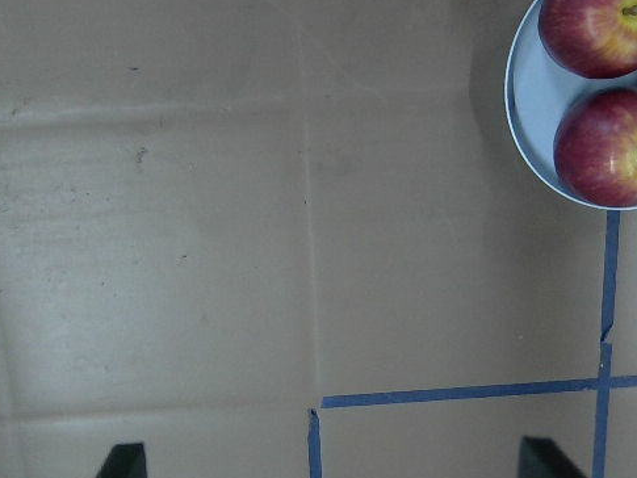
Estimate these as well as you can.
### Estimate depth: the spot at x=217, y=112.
approximately 44 cm

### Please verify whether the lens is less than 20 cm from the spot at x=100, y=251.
nope

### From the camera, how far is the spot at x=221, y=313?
approximately 47 cm

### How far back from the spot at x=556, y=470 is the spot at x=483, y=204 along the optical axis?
approximately 34 cm

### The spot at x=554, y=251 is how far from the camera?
approximately 48 cm

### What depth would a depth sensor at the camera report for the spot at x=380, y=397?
approximately 49 cm

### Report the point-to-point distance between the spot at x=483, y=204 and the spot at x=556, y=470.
approximately 35 cm

